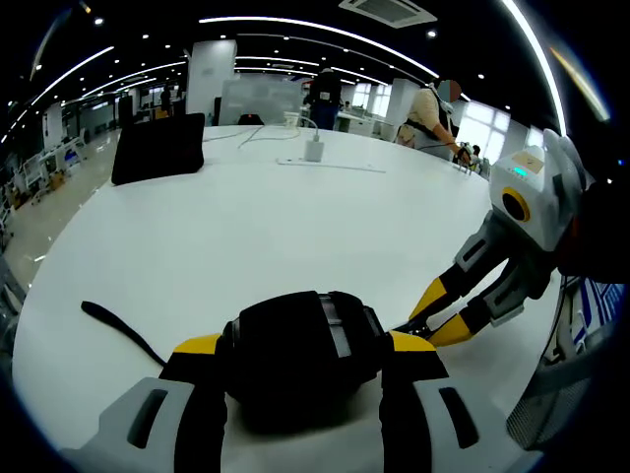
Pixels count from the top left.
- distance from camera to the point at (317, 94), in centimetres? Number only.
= 238.4
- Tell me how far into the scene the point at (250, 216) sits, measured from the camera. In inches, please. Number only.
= 11.1
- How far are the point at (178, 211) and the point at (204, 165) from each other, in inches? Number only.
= 8.1
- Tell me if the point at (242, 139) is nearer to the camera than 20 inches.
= no
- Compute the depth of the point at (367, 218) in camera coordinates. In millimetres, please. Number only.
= 327
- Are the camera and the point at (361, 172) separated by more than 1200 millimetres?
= no
